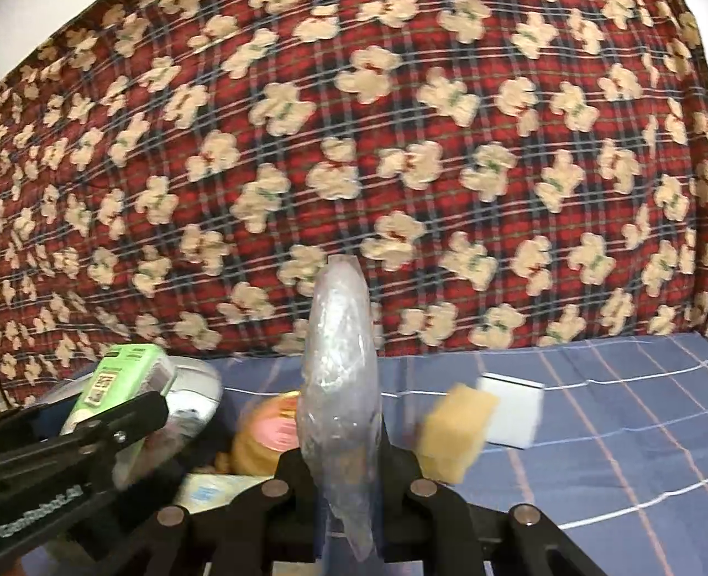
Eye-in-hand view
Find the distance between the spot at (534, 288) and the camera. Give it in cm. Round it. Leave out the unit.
42

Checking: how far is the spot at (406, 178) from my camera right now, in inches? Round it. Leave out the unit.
15

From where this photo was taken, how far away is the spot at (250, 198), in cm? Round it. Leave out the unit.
40

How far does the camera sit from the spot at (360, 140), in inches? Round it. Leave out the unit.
15

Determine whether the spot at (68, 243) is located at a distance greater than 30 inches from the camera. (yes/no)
No.

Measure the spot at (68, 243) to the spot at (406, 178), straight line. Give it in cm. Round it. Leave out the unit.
57

